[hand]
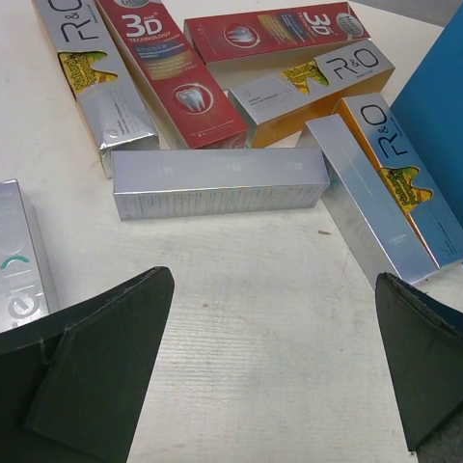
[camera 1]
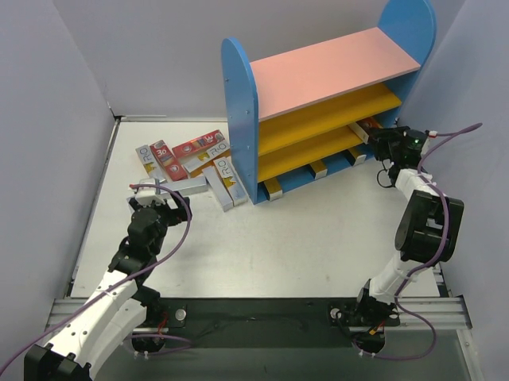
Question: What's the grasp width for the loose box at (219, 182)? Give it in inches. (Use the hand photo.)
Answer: 2 inches

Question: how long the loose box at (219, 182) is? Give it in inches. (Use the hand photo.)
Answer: 7 inches

